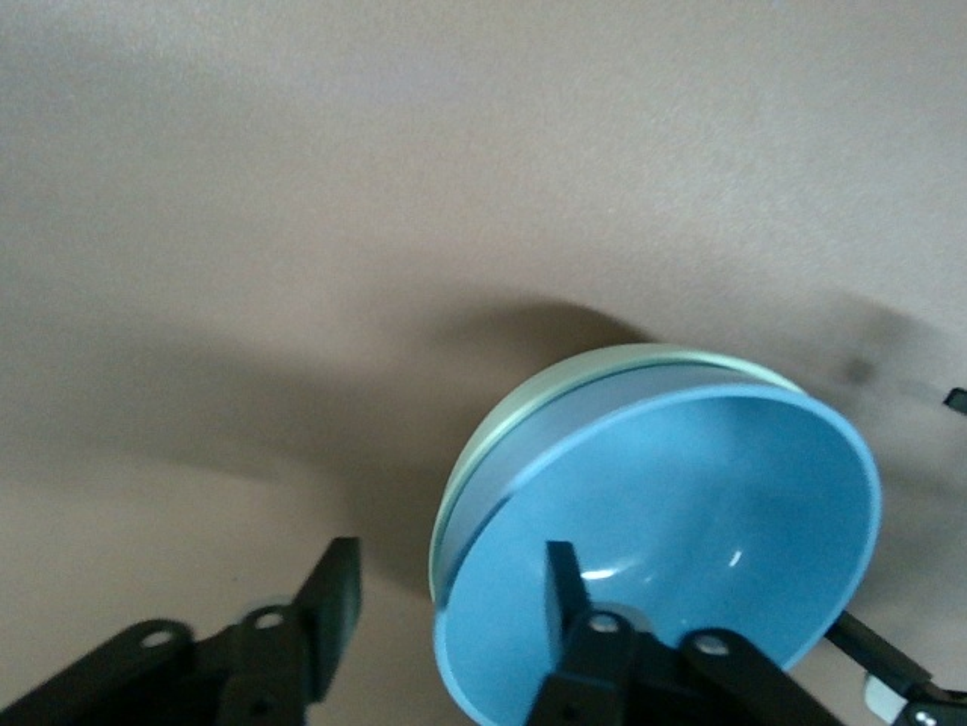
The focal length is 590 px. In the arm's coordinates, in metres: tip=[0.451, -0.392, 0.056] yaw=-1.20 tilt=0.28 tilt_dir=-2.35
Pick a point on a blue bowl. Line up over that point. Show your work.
Blue bowl: pixel (680, 543)
Where the gripper would land: (451, 591)
Error right in the image ≈ 0.090 m
Error up in the image ≈ -0.026 m (as if seen from straight overhead; perspective puts the point's pixel above the landing spot)
Image right, in the arm's axes = (cos(yaw), sin(yaw)) = (cos(-1.20), sin(-1.20)) = (0.362, -0.932)
Image up, in the arm's axes = (-sin(yaw), cos(yaw)) = (0.932, 0.362)
Move = error right * image right + error up * image up = 0.090 * (0.362, -0.932) + (-0.026) * (0.932, 0.362) = (0.008, -0.093) m
New position = tip + move = (0.451, -0.392) + (0.008, -0.093) = (0.459, -0.485) m
Length of the move = sqrt(0.008^2 + (-0.093)^2) = 0.093 m
Already lined up (within 0.02 m)? 0.093 >= 0.02, so no
